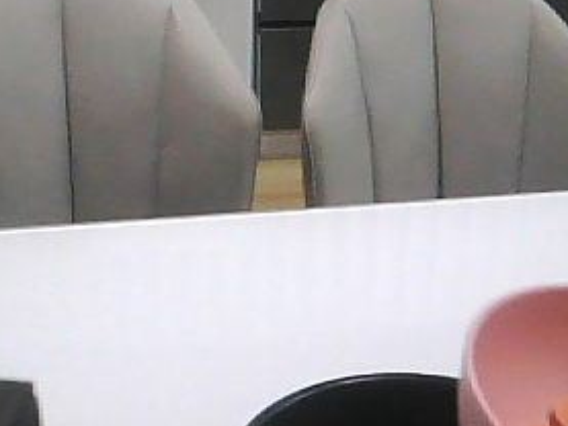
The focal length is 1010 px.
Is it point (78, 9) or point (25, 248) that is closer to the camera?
point (25, 248)

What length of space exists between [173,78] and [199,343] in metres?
0.67

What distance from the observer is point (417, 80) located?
4.747ft

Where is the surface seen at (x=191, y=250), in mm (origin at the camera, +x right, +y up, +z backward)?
(-81, -33, -891)

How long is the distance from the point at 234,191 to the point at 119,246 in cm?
44.0

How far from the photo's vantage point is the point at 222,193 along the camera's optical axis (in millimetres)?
1329

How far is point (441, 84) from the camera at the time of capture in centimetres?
146.5

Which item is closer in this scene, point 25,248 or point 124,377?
point 124,377

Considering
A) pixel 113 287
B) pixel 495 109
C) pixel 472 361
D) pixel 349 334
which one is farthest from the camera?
pixel 495 109

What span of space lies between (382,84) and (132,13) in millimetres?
356

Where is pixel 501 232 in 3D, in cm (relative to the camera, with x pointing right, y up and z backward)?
(20.5, -1.8, -94.6)

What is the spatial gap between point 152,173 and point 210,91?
0.14 meters

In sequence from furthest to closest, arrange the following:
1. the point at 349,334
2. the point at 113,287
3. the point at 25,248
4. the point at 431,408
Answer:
the point at 25,248
the point at 113,287
the point at 349,334
the point at 431,408

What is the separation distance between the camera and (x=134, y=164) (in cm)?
135.8

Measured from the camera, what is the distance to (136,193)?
136.3 centimetres

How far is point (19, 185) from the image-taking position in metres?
1.32

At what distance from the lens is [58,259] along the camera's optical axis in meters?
0.87

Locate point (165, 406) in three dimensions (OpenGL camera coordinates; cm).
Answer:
(-7.6, -12.4, -64.7)

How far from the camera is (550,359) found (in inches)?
15.15

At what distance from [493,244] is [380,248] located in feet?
0.35

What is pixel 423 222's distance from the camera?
3.180 feet

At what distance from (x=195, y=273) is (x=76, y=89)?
58.5 cm

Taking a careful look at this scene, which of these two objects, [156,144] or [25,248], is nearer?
[25,248]
